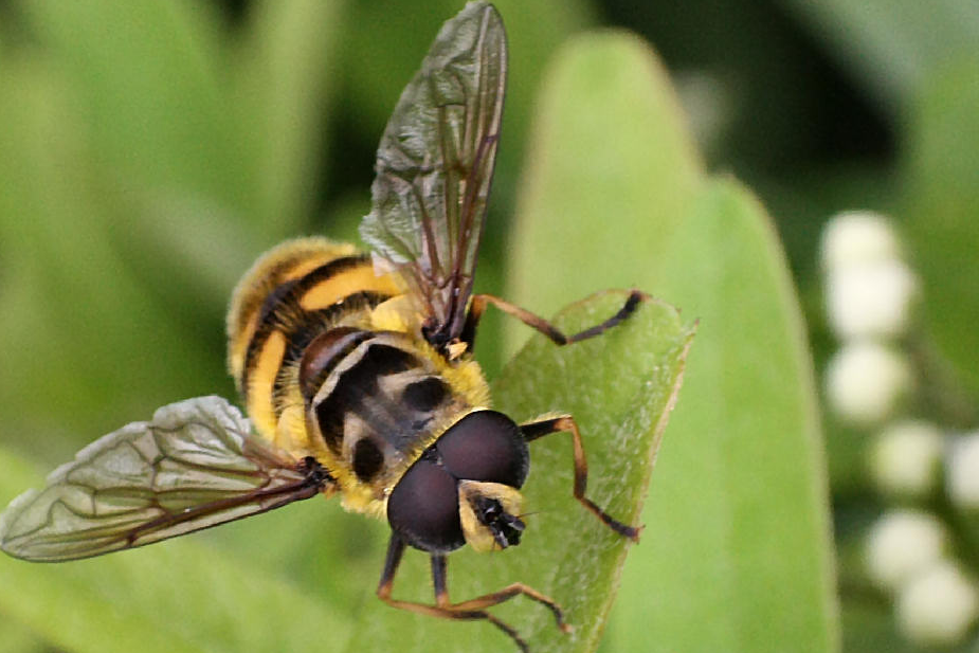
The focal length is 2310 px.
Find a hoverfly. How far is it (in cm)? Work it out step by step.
Position in the image: (350, 372)
Opposite edges: (60, 560), (503, 31)
Apparent size = √((503 - 60)² + (560 - 31)²) = 690 px
Physical size ≈ 1.6 cm
Depth = focal length · physical size / apparent size = 2310 · 1.6 / 690 = 5.4 cm
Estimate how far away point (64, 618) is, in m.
0.05
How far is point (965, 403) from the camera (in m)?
0.06
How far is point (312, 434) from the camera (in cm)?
5.4
